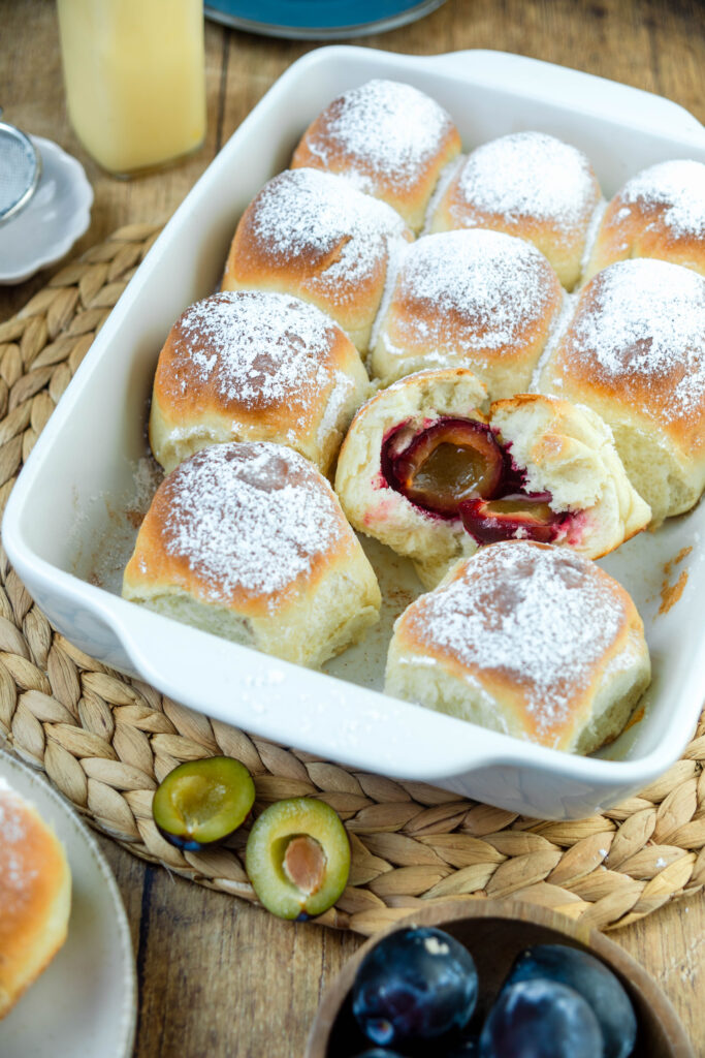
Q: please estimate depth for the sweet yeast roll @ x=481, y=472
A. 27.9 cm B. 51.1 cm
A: B.
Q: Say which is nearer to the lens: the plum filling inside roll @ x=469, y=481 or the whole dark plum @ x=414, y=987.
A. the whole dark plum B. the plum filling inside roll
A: A.
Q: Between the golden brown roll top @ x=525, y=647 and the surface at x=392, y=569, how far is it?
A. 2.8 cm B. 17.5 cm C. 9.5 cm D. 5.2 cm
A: C.
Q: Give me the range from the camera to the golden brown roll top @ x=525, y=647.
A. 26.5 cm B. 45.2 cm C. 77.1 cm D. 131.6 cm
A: B.
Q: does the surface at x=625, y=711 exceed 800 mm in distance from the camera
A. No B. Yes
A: A.
